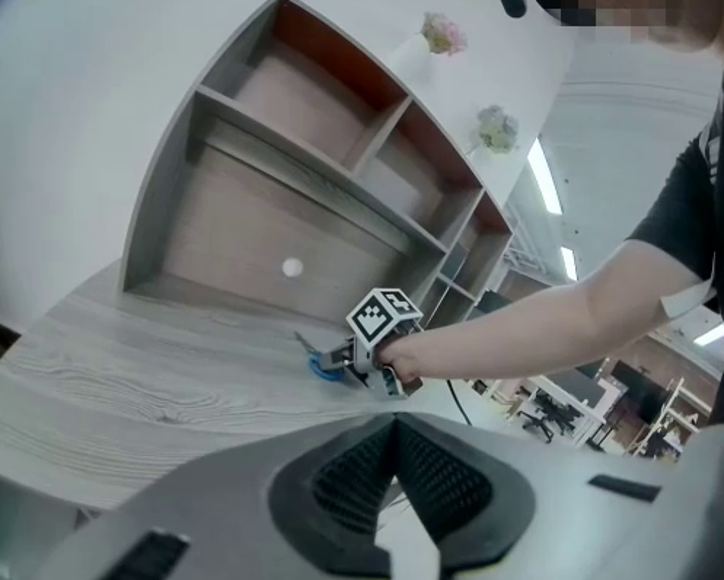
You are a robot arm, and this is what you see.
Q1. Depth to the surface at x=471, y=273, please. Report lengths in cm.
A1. 65.6

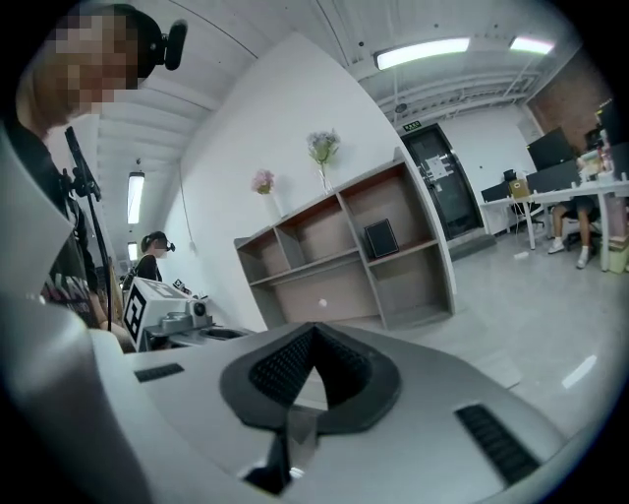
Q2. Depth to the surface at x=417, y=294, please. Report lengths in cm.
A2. 47.9

